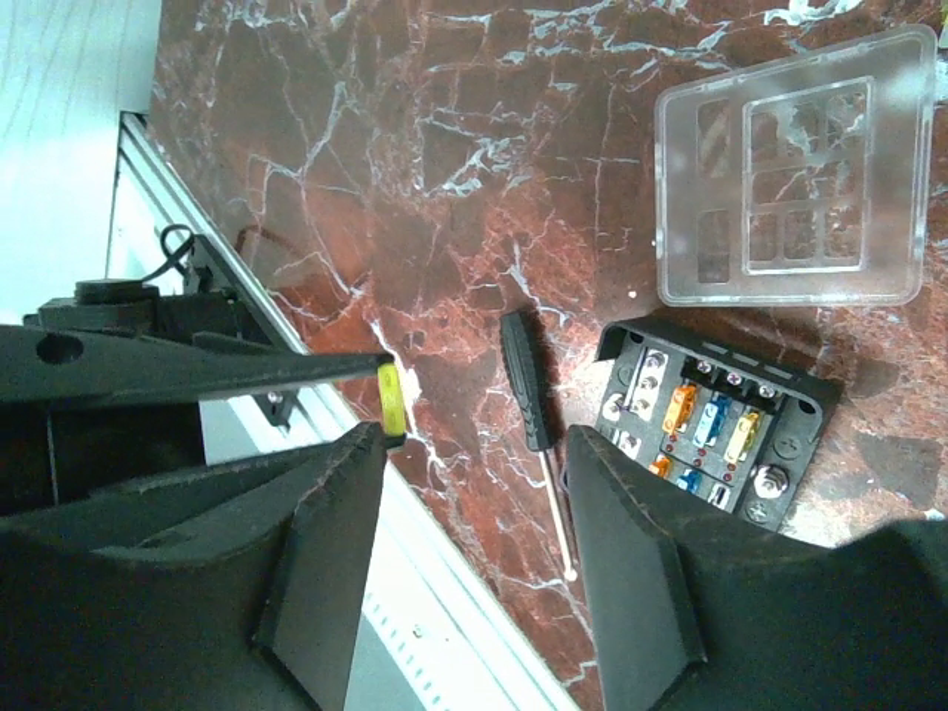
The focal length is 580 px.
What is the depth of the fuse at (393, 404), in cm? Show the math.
Actual span ≈ 2.1 cm
Endpoints: (387, 362), (398, 438)
Span in the image = sqrt((398 - 387)^2 + (438 - 362)^2) = 77 px
Depth = focal length * actual span / span in the image = 580 * 2.1 / 77 = 15.8 cm
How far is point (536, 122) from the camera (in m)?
0.287
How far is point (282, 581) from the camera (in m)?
0.068
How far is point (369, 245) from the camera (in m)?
0.387
